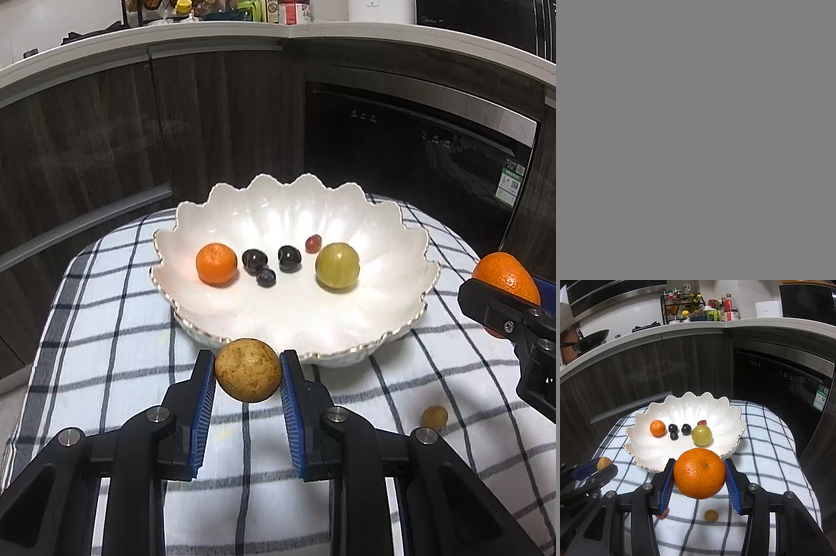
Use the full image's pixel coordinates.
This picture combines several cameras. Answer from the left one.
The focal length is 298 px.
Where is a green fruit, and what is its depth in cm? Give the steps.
Pixel: (338, 264)
Endpoints: (337, 242), (337, 292)
Size in pixels = 292 - 242 = 50 px
Real size: about 5.2 cm
Distance from the camera = focal length * real size / size in pixels = 298 * 5.2 / 50 = 31.0 cm
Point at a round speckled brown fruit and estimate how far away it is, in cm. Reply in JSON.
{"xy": [247, 369], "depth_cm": 10.7}
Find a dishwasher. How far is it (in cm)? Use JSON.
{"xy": [419, 146], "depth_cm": 50.3}
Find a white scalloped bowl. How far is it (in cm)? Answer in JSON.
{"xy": [390, 224], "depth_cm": 32.2}
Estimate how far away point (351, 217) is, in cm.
36.2
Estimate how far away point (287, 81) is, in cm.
68.2
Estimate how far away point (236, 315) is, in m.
0.291
